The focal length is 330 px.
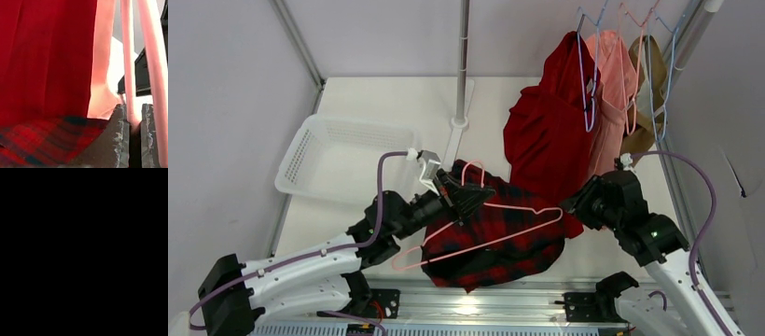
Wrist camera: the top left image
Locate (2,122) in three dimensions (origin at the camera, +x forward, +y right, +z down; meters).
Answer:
(0.416, -0.097, 0.044)

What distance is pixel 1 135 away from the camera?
0.38 metres

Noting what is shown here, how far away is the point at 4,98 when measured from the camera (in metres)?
0.40

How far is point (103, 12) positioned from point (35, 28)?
0.346 feet

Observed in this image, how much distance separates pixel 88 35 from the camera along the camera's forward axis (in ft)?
1.30

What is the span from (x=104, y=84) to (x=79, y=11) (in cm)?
19.0

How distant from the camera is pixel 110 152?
0.09 m

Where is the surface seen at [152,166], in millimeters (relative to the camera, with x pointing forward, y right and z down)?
(80, 16, 20)

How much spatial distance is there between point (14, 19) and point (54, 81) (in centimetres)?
8.9

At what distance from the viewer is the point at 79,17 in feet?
1.26

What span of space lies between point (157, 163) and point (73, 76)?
34.0cm

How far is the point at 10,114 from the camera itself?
415 millimetres

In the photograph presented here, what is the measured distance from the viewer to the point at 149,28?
3.09 inches

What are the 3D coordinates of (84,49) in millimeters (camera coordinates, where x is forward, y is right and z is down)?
(404, 1, -43)

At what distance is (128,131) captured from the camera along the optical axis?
11.1cm

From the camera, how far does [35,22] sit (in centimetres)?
36.4
